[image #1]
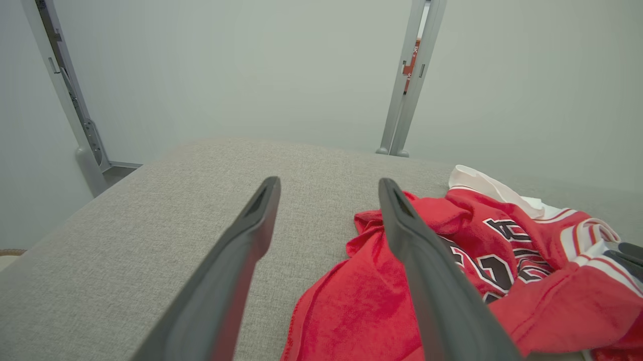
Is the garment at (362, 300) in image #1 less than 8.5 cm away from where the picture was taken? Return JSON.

{"value": false}

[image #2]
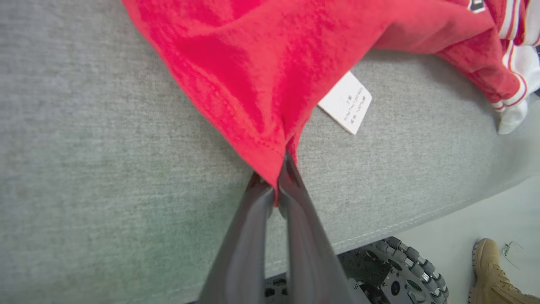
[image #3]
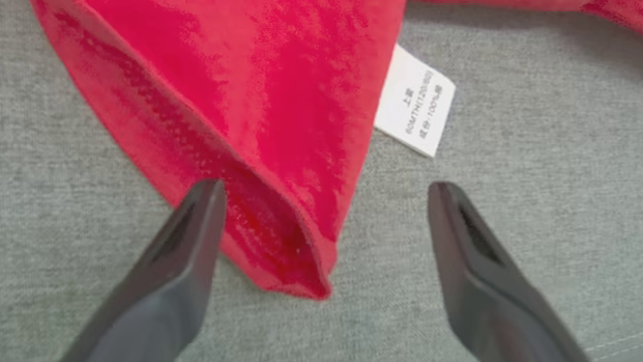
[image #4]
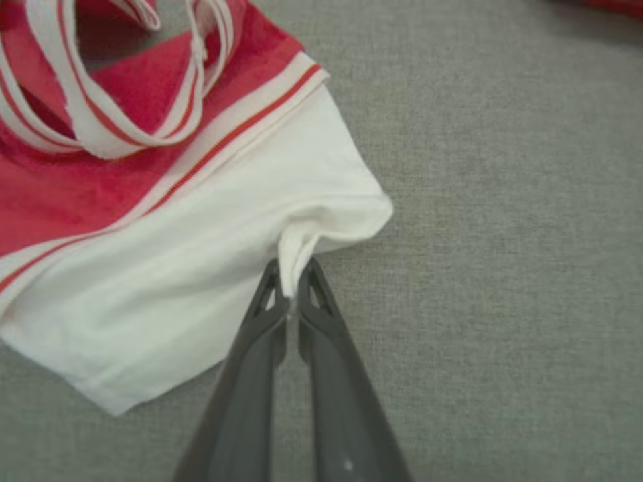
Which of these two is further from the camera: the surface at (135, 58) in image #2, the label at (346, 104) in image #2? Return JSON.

{"value": "label at (346, 104) in image #2"}

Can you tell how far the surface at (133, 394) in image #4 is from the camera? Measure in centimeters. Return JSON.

{"value_cm": 10.1}

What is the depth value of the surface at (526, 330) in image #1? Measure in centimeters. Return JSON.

{"value_cm": 15.5}

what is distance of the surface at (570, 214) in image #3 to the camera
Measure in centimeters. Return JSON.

{"value_cm": 17.8}

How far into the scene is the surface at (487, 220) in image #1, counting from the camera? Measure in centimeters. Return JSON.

{"value_cm": 23.5}

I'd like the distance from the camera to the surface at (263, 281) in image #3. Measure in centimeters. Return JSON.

{"value_cm": 12.4}

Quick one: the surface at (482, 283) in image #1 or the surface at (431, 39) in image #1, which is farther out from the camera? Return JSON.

{"value": "surface at (431, 39) in image #1"}

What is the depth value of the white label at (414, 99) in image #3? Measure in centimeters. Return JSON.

{"value_cm": 15.2}

